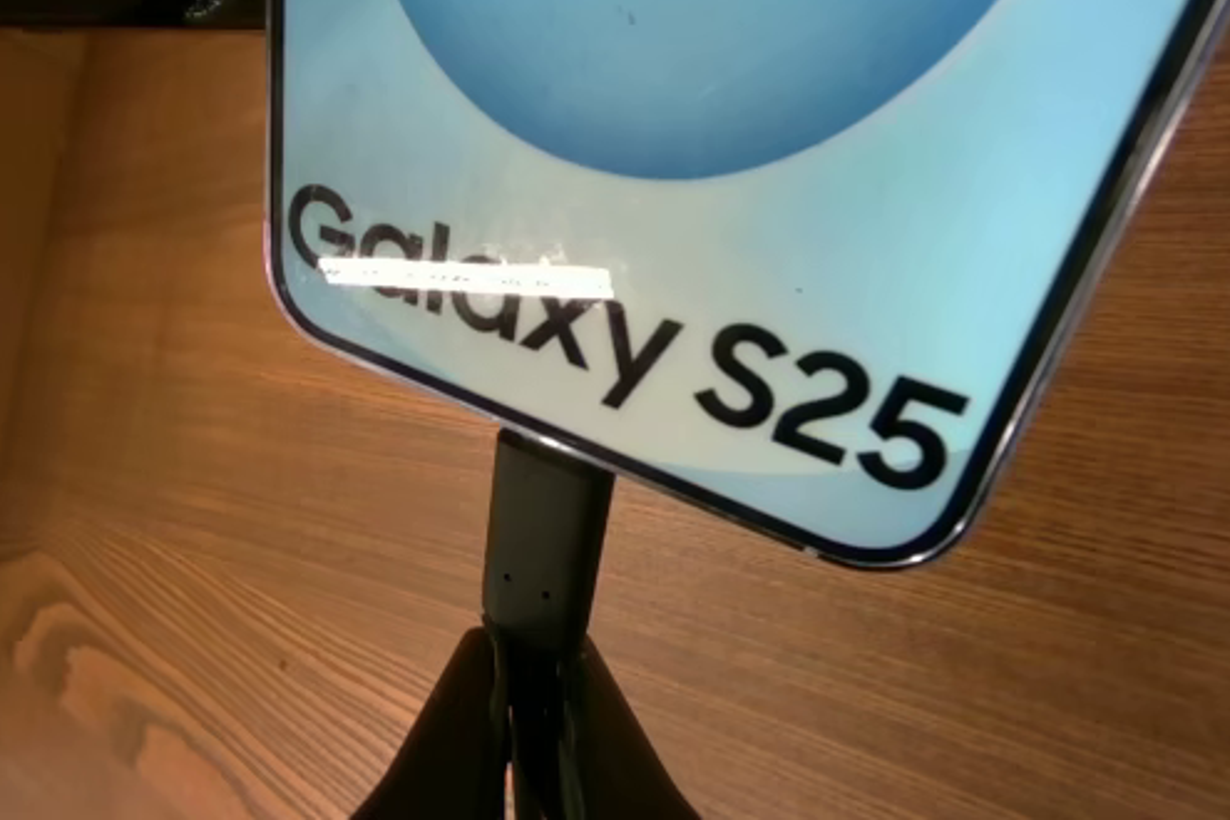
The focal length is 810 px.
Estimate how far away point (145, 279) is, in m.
0.638
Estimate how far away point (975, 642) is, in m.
0.257
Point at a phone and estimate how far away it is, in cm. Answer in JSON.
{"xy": [706, 172], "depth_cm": 6.1}
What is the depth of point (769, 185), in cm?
5.9
